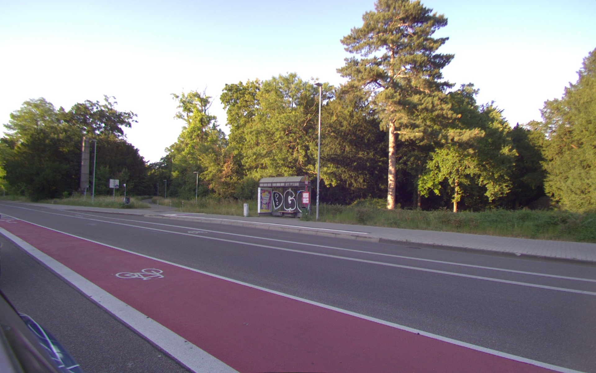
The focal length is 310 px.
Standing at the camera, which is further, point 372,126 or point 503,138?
point 372,126

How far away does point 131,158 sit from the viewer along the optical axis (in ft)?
200

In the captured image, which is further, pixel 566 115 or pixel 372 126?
pixel 372 126

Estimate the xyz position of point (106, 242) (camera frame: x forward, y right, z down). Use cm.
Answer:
(999, -605, 180)

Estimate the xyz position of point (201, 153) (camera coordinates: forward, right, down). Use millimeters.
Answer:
(39523, -11759, -4014)

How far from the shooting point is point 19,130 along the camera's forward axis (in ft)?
193

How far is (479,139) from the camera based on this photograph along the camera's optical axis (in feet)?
122

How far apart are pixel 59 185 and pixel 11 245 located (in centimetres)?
5619

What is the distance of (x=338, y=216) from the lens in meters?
19.1

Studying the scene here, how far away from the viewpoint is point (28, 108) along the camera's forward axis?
2442 inches

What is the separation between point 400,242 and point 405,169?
39508mm

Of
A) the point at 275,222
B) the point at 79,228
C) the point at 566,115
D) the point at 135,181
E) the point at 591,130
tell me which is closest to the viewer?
the point at 79,228

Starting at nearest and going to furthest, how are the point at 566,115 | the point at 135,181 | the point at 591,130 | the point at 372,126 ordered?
the point at 591,130 → the point at 566,115 → the point at 372,126 → the point at 135,181

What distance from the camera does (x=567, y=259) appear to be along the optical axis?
8337 mm

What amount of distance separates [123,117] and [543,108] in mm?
71607

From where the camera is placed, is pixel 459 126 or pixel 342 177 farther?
pixel 342 177

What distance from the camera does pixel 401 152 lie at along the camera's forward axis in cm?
4846

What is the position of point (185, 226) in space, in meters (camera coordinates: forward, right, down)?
(16.49, -5.76, 2.14)

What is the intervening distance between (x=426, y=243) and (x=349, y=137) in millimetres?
36311

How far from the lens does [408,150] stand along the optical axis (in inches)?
1853

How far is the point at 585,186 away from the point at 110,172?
66833 millimetres

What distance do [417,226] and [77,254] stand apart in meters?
14.3

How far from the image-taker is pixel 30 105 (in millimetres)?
60992
